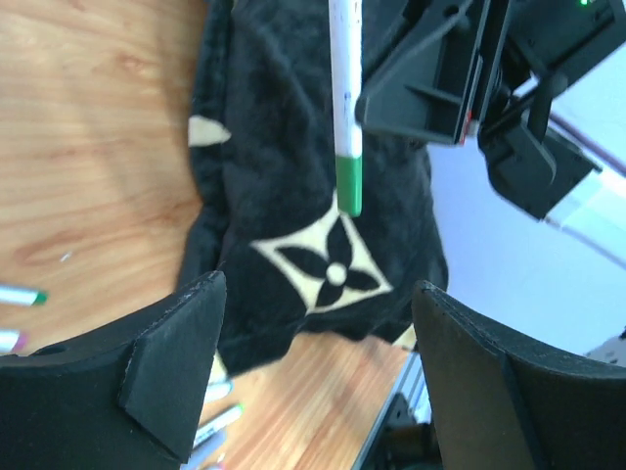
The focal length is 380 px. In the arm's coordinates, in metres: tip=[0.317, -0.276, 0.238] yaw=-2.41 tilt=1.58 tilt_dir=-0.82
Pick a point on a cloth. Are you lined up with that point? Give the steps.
Cloth: at (307, 268)
Going straight down, the gripper lands at: (66, 401)
Offset right in the image ≈ 0.120 m
Offset up in the image ≈ 0.134 m
Image right, in the arm's axes = (cos(yaw), sin(yaw)) = (cos(-2.41), sin(-2.41)) = (-0.744, -0.668)
Image up, in the arm's axes = (-sin(yaw), cos(yaw)) = (0.668, -0.744)
Move = offset right * image right + offset up * image up = 0.120 * (-0.744, -0.668) + 0.134 * (0.668, -0.744) = (0.000, -0.180) m
Goal = tip + move = (0.317, -0.276) + (0.000, -0.180) = (0.317, -0.456) m
Length of the move = sqrt(0.000^2 + (-0.180)^2) = 0.180 m
Lined up (within 0.02 m)? 0.180 >= 0.02, so no
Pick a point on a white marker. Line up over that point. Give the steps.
White marker: at (233, 413)
Going straight down, the gripper lands at: (66, 401)
Offset right in the image ≈ 0.142 m
Offset up in the image ≈ 0.027 m (as if seen from straight overhead; perspective puts the point's pixel below the landing spot)
Image right, in the arm's axes = (cos(yaw), sin(yaw)) = (cos(-2.41), sin(-2.41)) = (-0.744, -0.668)
Image up, in the arm's axes = (-sin(yaw), cos(yaw)) = (0.668, -0.744)
Move = offset right * image right + offset up * image up = 0.142 * (-0.744, -0.668) + 0.027 * (0.668, -0.744) = (-0.088, -0.115) m
Goal = tip + move = (0.317, -0.276) + (-0.088, -0.115) = (0.229, -0.391) m
Length of the move = sqrt((-0.088)^2 + (-0.115)^2) = 0.145 m
Already lined up (within 0.02 m)? 0.145 >= 0.02, so no
